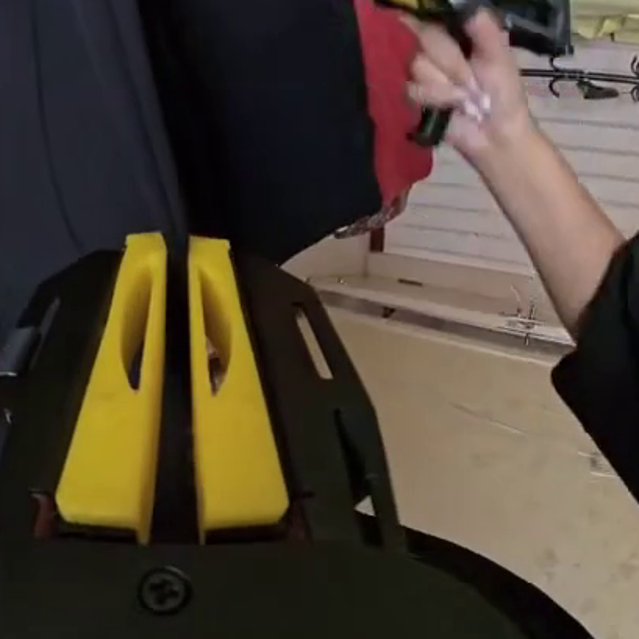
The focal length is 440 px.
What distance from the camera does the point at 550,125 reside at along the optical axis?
1.713m

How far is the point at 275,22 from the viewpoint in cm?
32.1

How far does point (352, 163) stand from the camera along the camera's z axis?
469 mm

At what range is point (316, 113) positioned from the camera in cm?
39.7

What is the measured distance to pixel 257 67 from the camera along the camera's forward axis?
0.325m

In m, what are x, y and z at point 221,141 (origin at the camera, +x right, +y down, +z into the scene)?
(-0.076, -0.145, 0.334)

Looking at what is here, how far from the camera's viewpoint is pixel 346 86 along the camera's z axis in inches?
16.70

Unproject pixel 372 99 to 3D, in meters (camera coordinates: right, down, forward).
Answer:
(0.075, -0.254, 0.486)

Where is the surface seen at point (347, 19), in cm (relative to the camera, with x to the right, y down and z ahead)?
(4.9, -31.2, 40.6)

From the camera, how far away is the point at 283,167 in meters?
0.390

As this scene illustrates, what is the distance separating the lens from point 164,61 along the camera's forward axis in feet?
0.917

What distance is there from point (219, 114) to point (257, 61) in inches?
2.28

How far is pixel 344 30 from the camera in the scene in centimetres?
40.3
